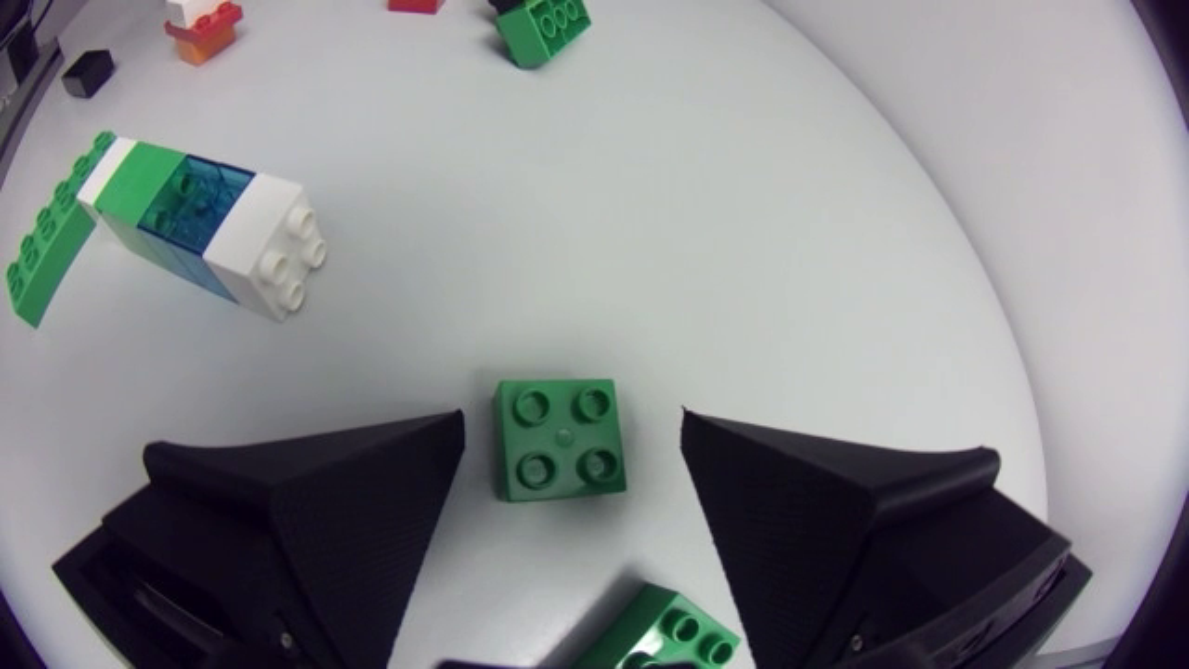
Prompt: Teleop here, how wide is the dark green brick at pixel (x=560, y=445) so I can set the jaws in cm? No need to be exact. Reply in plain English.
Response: It measures about 3 centimetres.

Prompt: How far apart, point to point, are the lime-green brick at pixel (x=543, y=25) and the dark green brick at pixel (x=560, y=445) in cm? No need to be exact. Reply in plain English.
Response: About 20 centimetres.

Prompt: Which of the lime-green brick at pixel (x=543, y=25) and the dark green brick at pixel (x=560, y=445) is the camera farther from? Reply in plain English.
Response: The lime-green brick is deeper.

